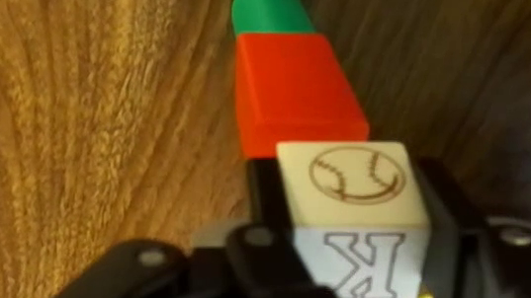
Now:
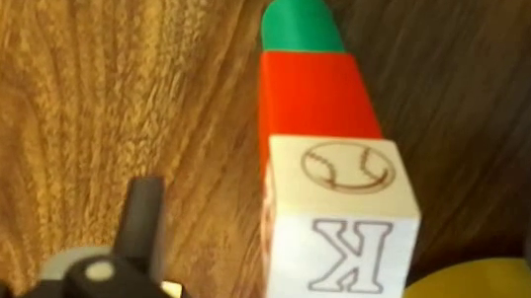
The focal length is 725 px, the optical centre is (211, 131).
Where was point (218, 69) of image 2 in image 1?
[190, 56]
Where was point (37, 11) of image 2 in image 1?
[8, 3]
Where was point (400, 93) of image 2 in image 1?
[367, 74]
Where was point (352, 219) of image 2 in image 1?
moved
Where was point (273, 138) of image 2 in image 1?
moved
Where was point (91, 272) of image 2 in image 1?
on the gripper
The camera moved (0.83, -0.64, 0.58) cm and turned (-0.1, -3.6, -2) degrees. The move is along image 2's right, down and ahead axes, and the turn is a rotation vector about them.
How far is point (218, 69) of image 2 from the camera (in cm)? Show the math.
Same point in image 1: (190, 56)
Lens distortion: small
With the camera's turn undone = (190, 56) rotated by (0.1, 3.6, 2) degrees = (238, 55)
Disparity in x = 238 - 218 = 20 px
Pixels from centre = 238 - 211 = 27 px
Depth = (focal length * move right - pixels from centre * move ahead) / disparity = (725 * 0.83 - 27 * 0.58) / 20 = (601.75 - 15.66) / 20 = 586.09 / 20 = 29.3 cm
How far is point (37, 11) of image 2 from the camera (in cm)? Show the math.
Same point in image 1: (8, 3)
Lens distortion: small
With the camera's turn undone = (8, 3) rotated by (0.1, 3.6, 2) degrees = (61, -2)
Disparity in x = 61 - 37 = 24 px
Pixels from centre = 61 - 211 = -150 px
Depth = (focal length * move right - pixels from centre * move ahead) / disparity = (725 * 0.83 - (-150) * 0.58) / 24 = (601.75 - (-87)) / 24 = 688.75 / 24 = 28.7 cm
